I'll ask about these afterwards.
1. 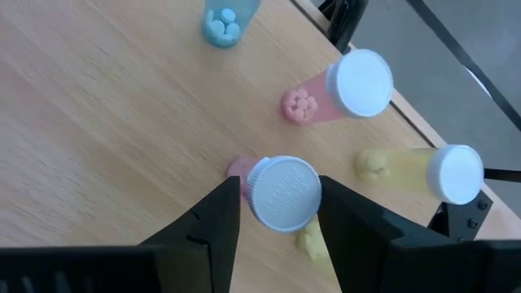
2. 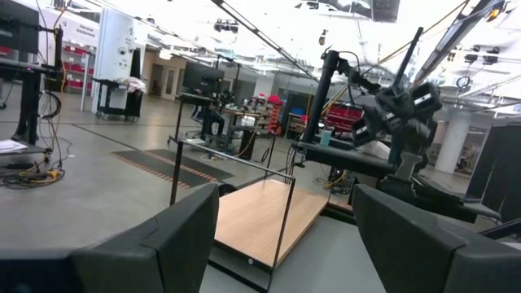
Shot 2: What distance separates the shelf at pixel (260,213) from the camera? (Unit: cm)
60.0 cm
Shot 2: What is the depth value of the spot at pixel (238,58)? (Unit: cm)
459.5 cm
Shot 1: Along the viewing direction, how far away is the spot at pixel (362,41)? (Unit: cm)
122.3 cm
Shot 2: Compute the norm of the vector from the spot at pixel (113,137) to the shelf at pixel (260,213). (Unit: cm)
334.7 cm
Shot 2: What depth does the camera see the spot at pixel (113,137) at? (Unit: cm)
334.1 cm
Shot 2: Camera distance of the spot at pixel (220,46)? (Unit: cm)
460.3 cm
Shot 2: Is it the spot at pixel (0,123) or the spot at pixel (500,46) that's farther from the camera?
the spot at pixel (500,46)
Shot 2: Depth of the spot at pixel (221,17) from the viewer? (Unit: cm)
443.1 cm
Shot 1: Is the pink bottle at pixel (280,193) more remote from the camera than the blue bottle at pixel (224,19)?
no
